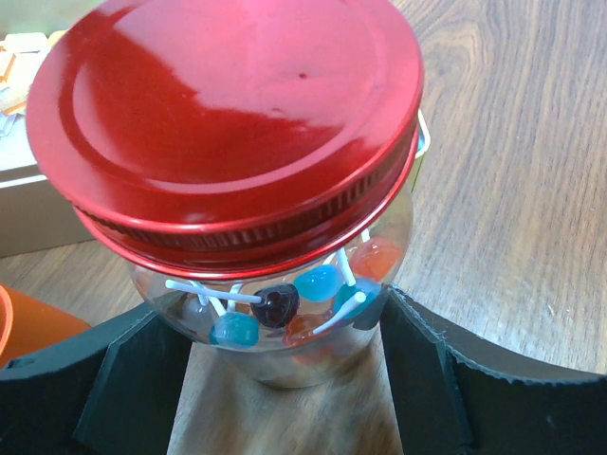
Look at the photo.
Camera-to-candies near <318, 282> range, in inches? Round it. Just the number.
Answer: 3
Between the jar near <285, 353> and point <299, 44>, what's closest to the camera?
Answer: point <299, 44>
Range to the red lid near <228, 123>, in inches? Round it. Just the number.
Answer: 2
Distance of point <542, 208> from the lens, in inches? Round it. Just the number.
Answer: 8
What's the 3D distance the candies near <318, 282> to point <542, 208>, in inches? Round it. Just the number.
Answer: 7
